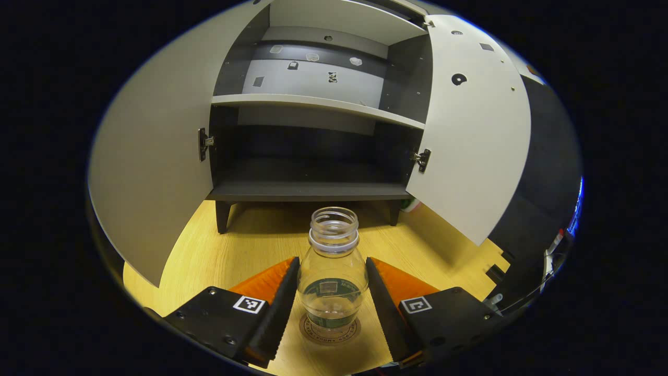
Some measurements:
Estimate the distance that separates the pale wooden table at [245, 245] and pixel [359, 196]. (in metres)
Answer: 0.260 m
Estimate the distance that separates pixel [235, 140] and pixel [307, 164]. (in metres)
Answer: 0.242 m
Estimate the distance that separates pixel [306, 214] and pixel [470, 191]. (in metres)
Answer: 0.373 m
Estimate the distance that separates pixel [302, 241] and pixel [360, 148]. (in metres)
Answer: 0.402 m
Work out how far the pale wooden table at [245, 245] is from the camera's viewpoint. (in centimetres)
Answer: 28.9 cm
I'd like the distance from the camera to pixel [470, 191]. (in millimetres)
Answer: 210 mm
